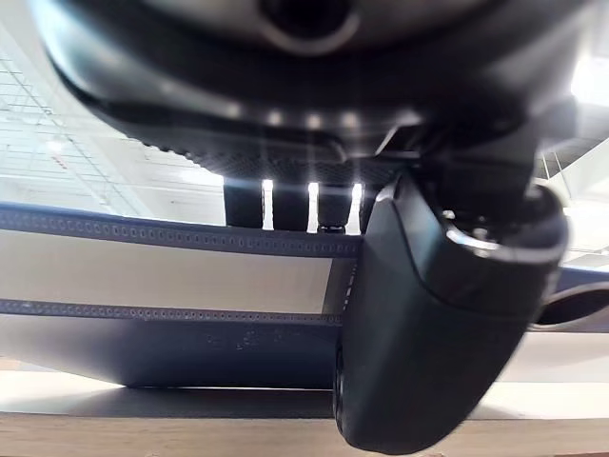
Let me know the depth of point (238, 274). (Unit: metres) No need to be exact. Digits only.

0.07

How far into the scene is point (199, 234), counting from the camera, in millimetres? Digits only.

69

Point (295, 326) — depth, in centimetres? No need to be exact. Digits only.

9

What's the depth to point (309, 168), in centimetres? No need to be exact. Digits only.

7

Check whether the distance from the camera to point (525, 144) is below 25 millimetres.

no

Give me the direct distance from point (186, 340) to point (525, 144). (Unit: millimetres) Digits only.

100

